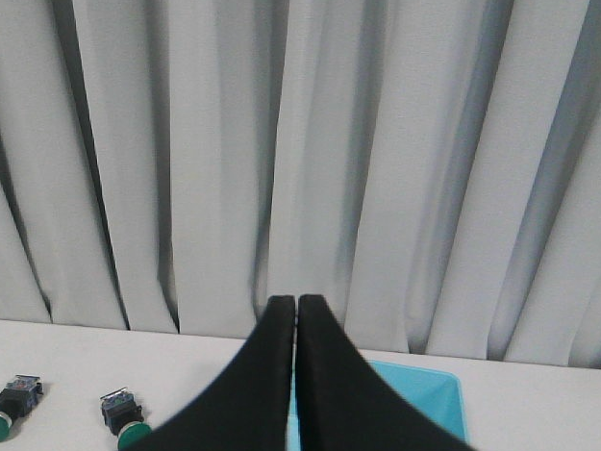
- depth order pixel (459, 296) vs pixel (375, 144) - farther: pixel (459, 296)
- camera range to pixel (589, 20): 48 cm
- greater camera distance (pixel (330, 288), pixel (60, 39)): pixel (330, 288)
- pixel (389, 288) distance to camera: 64 cm
